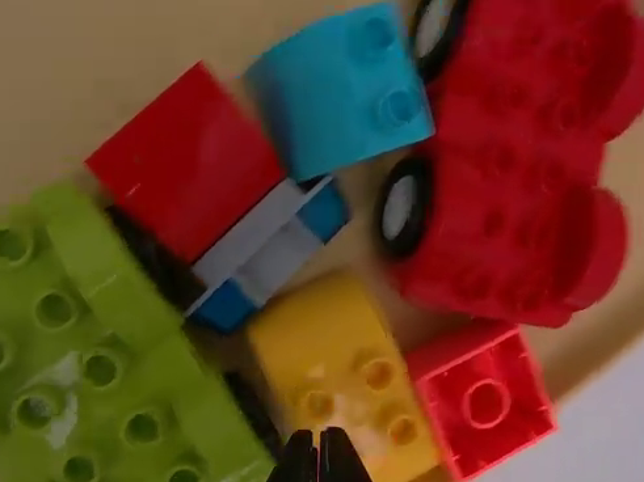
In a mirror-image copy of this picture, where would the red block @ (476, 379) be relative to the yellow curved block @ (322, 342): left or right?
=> Left.
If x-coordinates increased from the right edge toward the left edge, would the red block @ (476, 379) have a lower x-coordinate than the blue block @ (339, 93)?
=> Yes.
